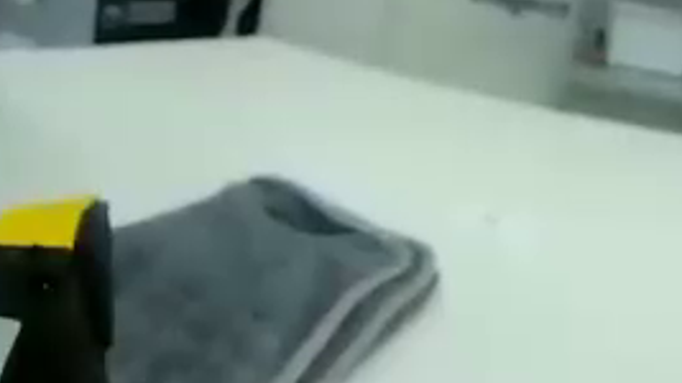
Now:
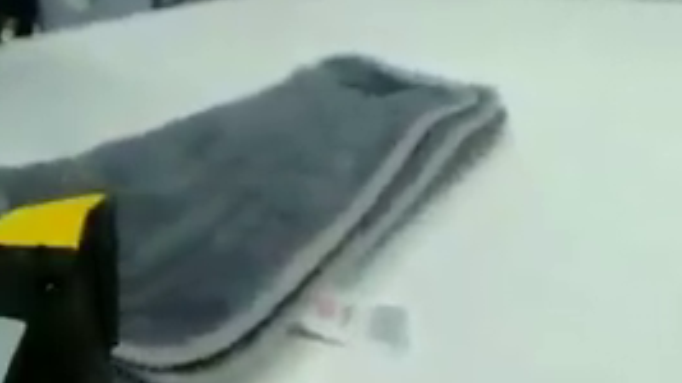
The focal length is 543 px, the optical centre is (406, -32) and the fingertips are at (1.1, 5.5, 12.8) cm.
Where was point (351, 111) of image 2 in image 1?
[280, 255]
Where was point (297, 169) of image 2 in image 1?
[222, 337]
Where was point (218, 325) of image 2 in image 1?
out of view
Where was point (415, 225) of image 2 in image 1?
out of view
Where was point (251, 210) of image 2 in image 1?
out of view
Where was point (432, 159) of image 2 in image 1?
[357, 338]
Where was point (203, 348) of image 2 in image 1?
out of view
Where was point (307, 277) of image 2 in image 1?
out of view
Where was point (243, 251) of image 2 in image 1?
out of view
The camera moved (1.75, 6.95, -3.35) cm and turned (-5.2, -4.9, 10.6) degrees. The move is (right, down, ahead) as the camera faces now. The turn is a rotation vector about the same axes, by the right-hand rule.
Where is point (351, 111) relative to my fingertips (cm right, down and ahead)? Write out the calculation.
Same point in image 1: (280, 255)
Lens distortion: too large to triangulate
Estimated depth ≈ 37.3 cm
Right of the camera ≈ -3.9 cm
Down from the camera ≈ 10.1 cm
Offset = (right, down, depth) - fingertips = (-3.9, 10.1, 37.3) - (1.1, 5.5, 12.8) = (-5.0, 4.6, 24.5) cm
Between the fingers? no
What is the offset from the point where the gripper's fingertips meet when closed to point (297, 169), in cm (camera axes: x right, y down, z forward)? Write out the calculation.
Same point in image 1: (222, 337)
Lens distortion: too large to triangulate
Estimated depth ≈ 26.7 cm
Right of the camera ≈ -5.7 cm
Down from the camera ≈ 10.6 cm
Offset = (right, down, depth) - fingertips = (-5.7, 10.6, 26.7) - (1.1, 5.5, 12.8) = (-6.8, 5.1, 13.9) cm
Between the fingers? no
